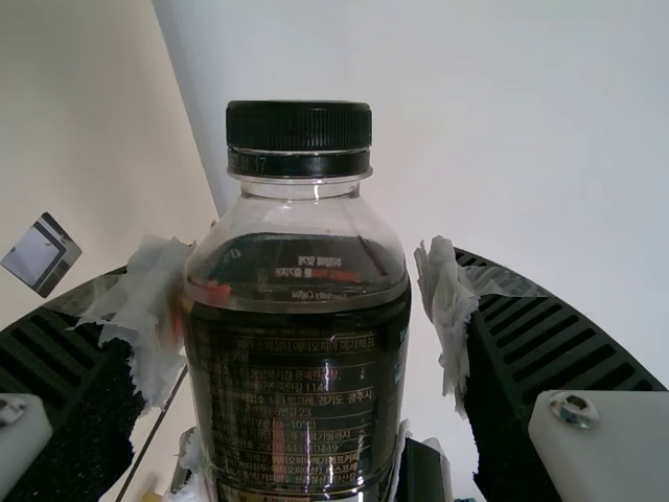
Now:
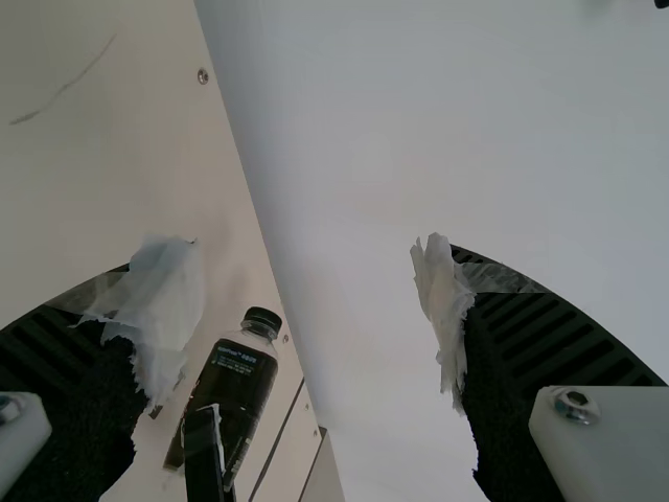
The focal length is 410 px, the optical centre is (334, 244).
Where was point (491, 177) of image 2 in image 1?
[453, 35]
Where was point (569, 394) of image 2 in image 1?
on the gripper
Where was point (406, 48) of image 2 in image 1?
out of view
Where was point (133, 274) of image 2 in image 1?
on the gripper
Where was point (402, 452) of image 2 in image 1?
hidden
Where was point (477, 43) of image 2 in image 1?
out of view
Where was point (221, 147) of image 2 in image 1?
out of view
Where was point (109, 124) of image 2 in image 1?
out of view
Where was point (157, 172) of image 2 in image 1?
out of view
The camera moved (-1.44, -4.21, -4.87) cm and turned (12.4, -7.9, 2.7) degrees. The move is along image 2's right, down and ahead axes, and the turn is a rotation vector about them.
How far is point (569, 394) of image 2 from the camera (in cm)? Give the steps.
In image 1: it moves with the camera, so can't triangulate
Estimated depth ≈ 6.8 cm
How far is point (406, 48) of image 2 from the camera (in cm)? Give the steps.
In image 1: out of view, so can't triangulate
Estimated depth ≈ 37.4 cm
